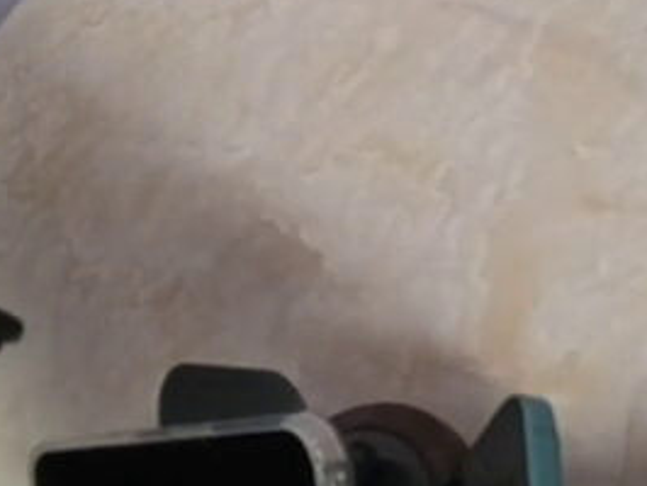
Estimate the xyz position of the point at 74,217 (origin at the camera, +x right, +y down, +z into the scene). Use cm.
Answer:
(-11.9, -1.2, 59.0)

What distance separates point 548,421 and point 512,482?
0.61 inches

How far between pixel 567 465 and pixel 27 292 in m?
0.329

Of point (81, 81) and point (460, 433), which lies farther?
point (81, 81)

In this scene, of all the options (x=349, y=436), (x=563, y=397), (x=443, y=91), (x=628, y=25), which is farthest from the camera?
(x=443, y=91)

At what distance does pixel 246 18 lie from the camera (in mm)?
581

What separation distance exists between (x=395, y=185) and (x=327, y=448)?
0.541 feet

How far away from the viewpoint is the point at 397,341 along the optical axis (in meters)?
0.394

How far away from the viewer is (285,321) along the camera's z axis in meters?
0.436

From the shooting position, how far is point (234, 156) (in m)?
0.520

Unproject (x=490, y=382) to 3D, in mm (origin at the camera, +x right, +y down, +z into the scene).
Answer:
(48, 41, 357)

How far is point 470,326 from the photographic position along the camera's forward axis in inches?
14.74

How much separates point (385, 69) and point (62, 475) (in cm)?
20.2

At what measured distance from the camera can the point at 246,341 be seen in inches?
17.56

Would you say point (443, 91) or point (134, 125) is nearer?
point (443, 91)

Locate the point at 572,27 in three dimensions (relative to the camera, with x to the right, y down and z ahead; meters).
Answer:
(0.086, -0.074, 0.419)

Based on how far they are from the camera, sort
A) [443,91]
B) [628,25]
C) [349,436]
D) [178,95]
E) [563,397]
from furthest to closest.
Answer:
1. [178,95]
2. [443,91]
3. [628,25]
4. [349,436]
5. [563,397]

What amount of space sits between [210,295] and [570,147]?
0.159 m

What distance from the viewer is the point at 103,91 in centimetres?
64.5

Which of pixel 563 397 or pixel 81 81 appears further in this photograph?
pixel 81 81

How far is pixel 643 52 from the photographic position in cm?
38.8

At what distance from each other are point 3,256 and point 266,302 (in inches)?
8.69

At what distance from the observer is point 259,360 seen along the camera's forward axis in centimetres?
43.5
